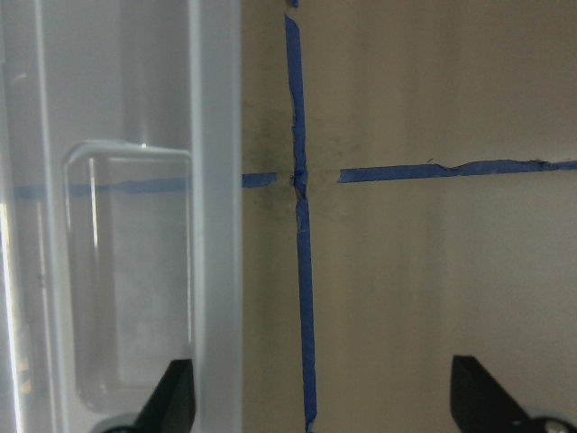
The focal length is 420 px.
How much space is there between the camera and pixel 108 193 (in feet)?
1.02

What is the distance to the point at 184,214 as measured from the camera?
313 mm

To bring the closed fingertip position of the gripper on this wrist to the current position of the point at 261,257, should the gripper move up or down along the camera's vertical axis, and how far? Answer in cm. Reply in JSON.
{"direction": "up", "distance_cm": 2.7}

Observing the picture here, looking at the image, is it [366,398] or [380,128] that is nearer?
[380,128]

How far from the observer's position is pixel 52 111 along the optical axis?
30.2 centimetres

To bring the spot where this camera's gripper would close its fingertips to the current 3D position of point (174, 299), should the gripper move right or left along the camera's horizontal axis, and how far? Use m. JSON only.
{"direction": "left", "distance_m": 0.103}

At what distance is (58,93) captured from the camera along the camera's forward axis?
11.83 inches

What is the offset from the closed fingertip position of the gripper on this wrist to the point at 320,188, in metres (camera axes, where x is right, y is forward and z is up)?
(0.009, 0.151, 0.078)

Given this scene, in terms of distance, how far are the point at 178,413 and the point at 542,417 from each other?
33.5 centimetres

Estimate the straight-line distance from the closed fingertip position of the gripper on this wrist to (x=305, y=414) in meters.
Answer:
0.20

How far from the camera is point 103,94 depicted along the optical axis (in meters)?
0.30

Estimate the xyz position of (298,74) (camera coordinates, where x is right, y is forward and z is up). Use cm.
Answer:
(0.3, 29.9, 10.0)

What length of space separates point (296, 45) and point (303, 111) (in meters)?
0.05

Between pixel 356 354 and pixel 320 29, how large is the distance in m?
0.25

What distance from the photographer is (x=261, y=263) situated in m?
0.32

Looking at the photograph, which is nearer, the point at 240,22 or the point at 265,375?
the point at 240,22

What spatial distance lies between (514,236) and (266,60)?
0.23 metres

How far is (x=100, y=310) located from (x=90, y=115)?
14.8cm

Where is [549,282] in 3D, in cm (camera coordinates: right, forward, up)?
(19.9, 32.3, -5.4)

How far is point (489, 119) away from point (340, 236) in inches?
5.46

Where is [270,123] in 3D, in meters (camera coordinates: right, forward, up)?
(-0.017, 0.304, 0.066)

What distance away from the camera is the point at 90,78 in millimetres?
300

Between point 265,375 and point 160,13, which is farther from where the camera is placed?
point 265,375

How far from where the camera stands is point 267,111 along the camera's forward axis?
11.92 inches

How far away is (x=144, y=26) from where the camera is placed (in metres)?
0.29
